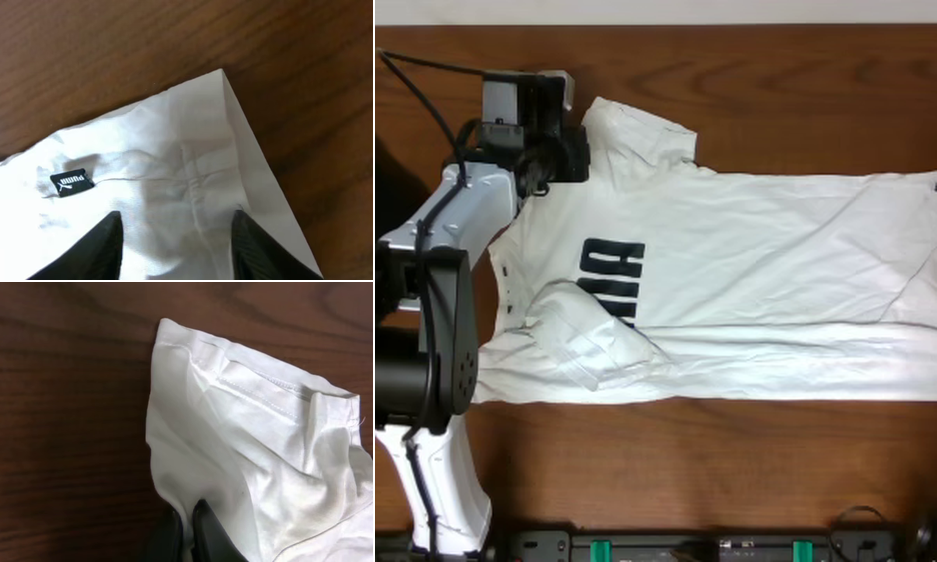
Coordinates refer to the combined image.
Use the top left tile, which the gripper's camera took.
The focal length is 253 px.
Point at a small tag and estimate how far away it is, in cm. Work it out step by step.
Position in the image: (72, 183)
Endpoints: (55, 187), (88, 177)
Apparent size = √((88 − 55)² + (187 − 177)²) = 34 px
Physical size ≈ 1.6 cm
Depth = focal length × physical size ÷ apparent size = 253 × 1.6 ÷ 34 = 11.9 cm
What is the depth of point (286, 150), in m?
0.10
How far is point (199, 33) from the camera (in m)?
0.12
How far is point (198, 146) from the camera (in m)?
0.10
